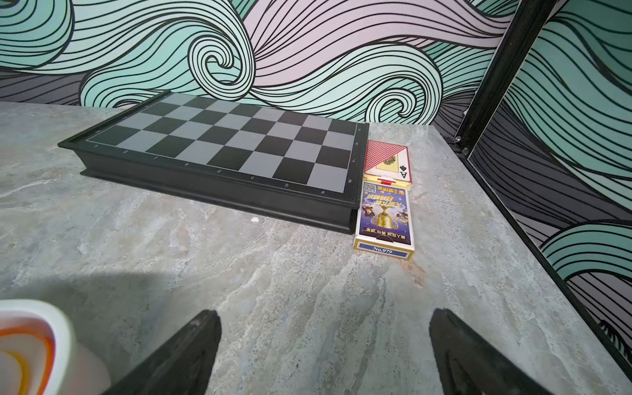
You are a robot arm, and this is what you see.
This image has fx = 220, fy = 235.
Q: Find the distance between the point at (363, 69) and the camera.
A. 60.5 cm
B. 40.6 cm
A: B.
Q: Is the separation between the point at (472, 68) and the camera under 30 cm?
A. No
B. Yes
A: A.
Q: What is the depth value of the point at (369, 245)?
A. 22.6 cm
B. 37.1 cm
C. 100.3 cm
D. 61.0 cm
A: A.
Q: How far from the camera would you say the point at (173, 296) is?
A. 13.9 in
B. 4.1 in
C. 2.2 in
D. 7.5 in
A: D.
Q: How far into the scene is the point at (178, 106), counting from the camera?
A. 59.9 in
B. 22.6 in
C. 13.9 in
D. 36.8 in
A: C.
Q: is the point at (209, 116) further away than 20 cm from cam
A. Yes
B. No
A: A.
